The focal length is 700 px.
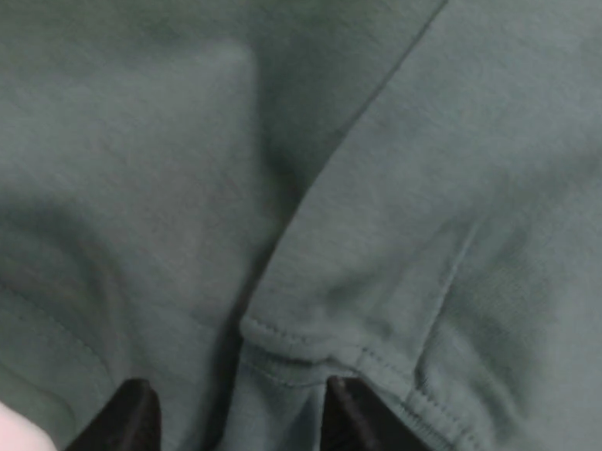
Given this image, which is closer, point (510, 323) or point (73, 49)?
point (73, 49)

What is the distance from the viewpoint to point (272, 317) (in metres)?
0.148

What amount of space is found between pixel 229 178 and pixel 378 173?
3.0 centimetres

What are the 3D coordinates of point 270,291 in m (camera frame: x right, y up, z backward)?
(-0.006, -0.014, -0.147)

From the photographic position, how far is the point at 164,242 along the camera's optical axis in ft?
0.465

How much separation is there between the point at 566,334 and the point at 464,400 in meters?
0.026

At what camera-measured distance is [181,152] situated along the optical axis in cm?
13.6

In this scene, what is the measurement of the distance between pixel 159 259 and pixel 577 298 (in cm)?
9.1

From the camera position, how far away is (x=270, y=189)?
146 millimetres

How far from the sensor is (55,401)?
0.473 feet

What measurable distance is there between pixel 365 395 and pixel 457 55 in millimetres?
69

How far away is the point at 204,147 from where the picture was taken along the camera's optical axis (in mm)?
137

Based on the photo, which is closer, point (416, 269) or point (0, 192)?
point (0, 192)

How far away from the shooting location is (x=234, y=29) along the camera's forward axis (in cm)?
13.0

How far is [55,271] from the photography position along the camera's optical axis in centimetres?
13.6

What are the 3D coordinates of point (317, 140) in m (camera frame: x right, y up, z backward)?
(0.003, 0.017, -0.140)

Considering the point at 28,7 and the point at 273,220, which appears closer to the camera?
the point at 28,7

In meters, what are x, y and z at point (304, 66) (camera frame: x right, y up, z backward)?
(0.001, 0.030, -0.134)

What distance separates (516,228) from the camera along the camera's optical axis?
0.504ft

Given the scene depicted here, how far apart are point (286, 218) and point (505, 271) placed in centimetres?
4.9

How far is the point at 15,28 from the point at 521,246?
0.111 m
